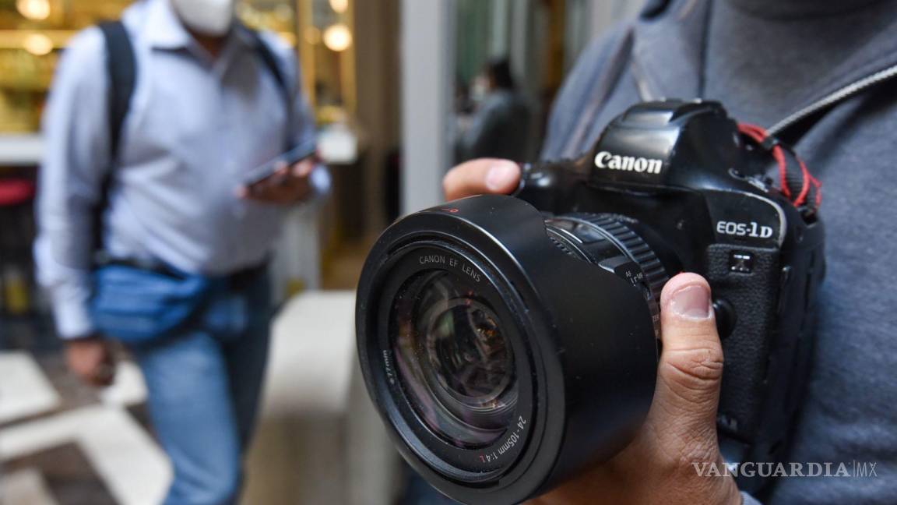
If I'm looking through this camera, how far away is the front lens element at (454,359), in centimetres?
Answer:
33.4cm
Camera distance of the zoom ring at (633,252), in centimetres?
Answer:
34.7cm
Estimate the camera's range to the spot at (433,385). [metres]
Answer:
0.336m
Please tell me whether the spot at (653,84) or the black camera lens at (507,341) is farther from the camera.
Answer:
the spot at (653,84)
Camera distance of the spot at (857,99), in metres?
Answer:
0.376m
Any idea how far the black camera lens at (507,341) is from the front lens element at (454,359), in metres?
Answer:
0.036m
